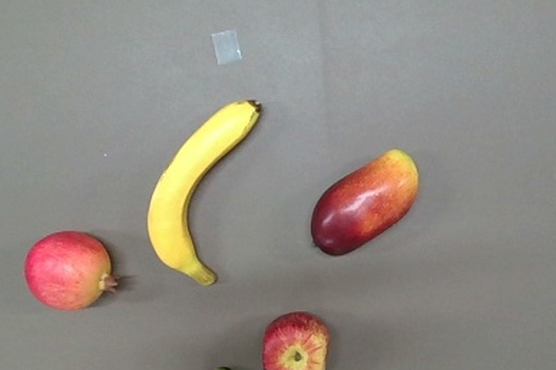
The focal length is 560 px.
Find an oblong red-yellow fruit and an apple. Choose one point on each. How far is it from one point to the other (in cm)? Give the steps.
Oblong red-yellow fruit: pixel (364, 204), depth ~ 51.0 cm
Apple: pixel (297, 337), depth ~ 52.9 cm
Difference across the image ~ 14.0 cm
Depth difference = 52.9 - 51.0 = 1.9 cm
Distance = sqrt(difference across the image**2 + depth difference**2) = sqrt(14.0**2 + 1.9**2) = 14.1 cm
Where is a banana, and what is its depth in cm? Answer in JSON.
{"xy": [229, 125], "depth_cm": 52.1}
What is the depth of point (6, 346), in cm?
60.0
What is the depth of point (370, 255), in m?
0.575
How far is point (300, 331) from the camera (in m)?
0.531
